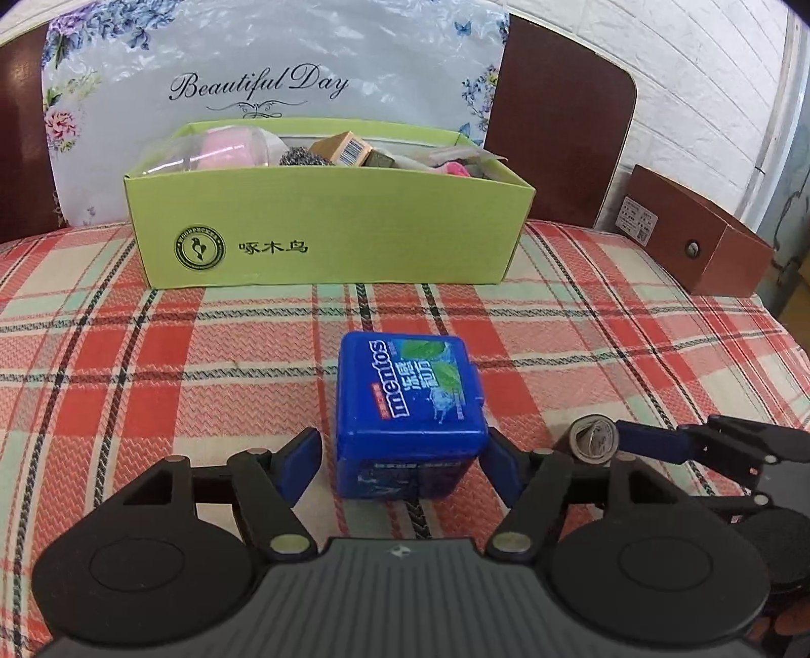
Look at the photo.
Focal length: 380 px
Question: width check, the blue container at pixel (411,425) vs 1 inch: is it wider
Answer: Yes

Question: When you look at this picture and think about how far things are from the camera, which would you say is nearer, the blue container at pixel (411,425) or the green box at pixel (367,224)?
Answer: blue container

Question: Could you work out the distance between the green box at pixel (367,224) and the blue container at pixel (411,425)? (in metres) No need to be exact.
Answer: 0.16

